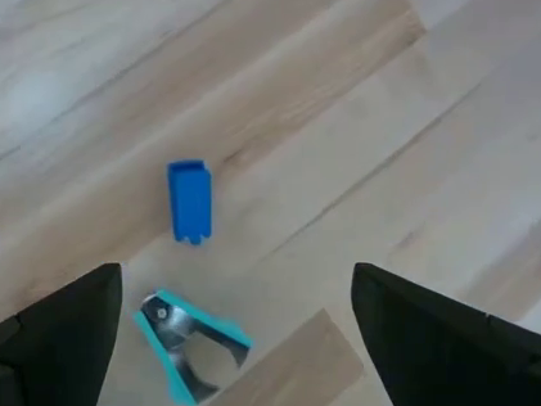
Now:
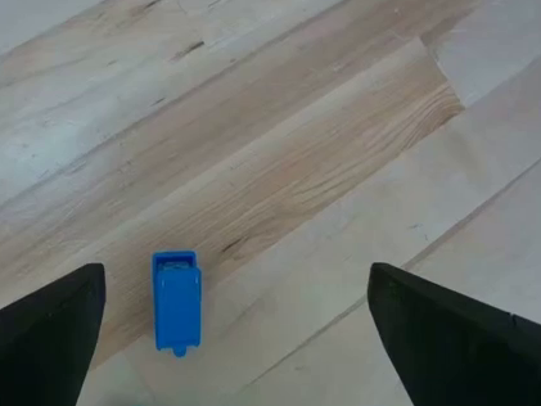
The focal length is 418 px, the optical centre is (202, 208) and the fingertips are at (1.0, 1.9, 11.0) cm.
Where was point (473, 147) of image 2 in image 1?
[432, 65]
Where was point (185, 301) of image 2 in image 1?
[198, 200]
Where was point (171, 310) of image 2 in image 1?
[188, 205]
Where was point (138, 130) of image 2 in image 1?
[146, 61]
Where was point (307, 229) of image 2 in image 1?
[294, 141]
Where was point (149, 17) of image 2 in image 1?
out of view
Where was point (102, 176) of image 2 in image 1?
[120, 102]
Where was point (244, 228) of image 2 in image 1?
[242, 140]
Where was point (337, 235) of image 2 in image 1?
[319, 145]
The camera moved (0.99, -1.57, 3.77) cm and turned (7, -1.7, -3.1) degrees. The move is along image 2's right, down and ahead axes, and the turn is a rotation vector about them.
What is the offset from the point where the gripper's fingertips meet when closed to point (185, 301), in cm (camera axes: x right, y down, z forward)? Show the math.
Match in image 1: (198, 200)
Lens distortion: small
Corrected for the turn = (198, 200) rotated by (-7, 1.7, 3.1) degrees = (209, 251)
Parallax in y = 251 - 301 = -50 px
Pixels from centre = 251 - 208 = 43 px
Depth = (focal length * move down - pixels from centre * move ahead) / parallax = (418 * (-1.57) - 43 * 3.77) / (-50) = (-656.26 - 162.11) / (-50) = -818.37 / (-50) = 16.4 cm
Right of the camera = (x - centre x) * depth / focal length = (185 - 202) * 16.4 / 418 = -0.7 cm
Down from the camera = (y - centre y) * depth / focal length = (301 - 208) * 16.4 / 418 = 3.6 cm
From the fingertips = (right, down, depth) - fingertips = (-0.7, 3.6, 16.4) - (1.0, 1.9, 11.0) = (-1.7, 1.7, 5.4) cm
Between the fingers? no
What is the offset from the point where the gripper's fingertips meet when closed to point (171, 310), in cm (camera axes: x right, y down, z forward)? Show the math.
Match in image 1: (188, 205)
Lens distortion: small
Corrected for the turn = (188, 205) rotated by (-7, 1.7, 3.1) degrees = (199, 256)
Parallax in y = 256 - 310 = -54 px
Pixels from centre = 256 - 208 = 48 px
Depth = (focal length * move down - pixels from centre * move ahead) / parallax = (418 * (-1.57) - 48 * 3.77) / (-54) = (-656.26 - 180.96) / (-54) = -837.22 / (-54) = 15.5 cm
Right of the camera = (x - centre x) * depth / focal length = (171 - 202) * 15.5 / 418 = -1.1 cm
Down from the camera = (y - centre y) * depth / focal length = (310 - 208) * 15.5 / 418 = 3.8 cm
From the fingertips = (right, down, depth) - fingertips = (-1.1, 3.8, 15.5) - (1.0, 1.9, 11.0) = (-2.1, 1.9, 4.5) cm
Between the fingers? no
